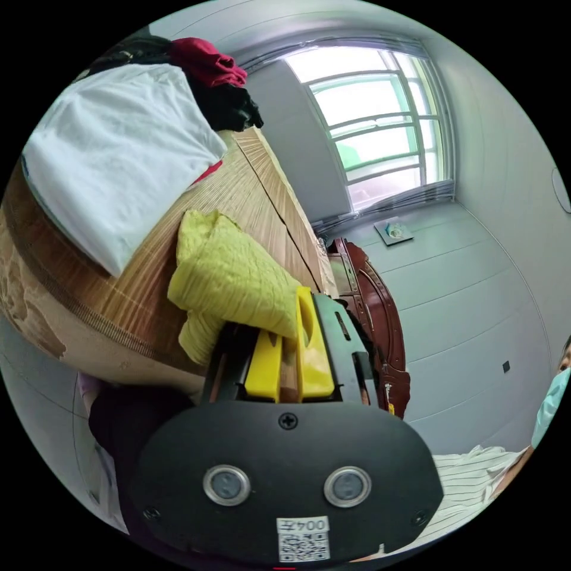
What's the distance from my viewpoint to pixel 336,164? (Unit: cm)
203 centimeters.

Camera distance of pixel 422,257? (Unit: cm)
198 centimeters.

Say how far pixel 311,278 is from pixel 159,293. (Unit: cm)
108 centimeters.

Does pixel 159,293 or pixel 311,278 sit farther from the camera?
Pixel 311,278.

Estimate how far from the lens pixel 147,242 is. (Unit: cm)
19 centimeters.

